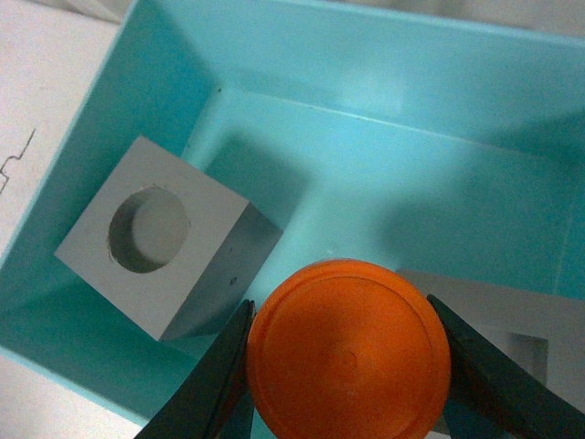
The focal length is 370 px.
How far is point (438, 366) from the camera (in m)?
0.079
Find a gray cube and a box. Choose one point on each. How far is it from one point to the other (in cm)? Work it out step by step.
Gray cube: pixel (171, 246), depth ~ 21.4 cm
Box: pixel (400, 141), depth ~ 28.2 cm
Gap across the image ~ 17.4 cm
Depth gap = 28.2 - 21.4 = 6.8 cm
Distance = sqrt(gap across the image**2 + depth gap**2) = sqrt(17.4**2 + 6.8**2) = 18.7 cm
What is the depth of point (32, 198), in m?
0.205
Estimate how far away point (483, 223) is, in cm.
25.6
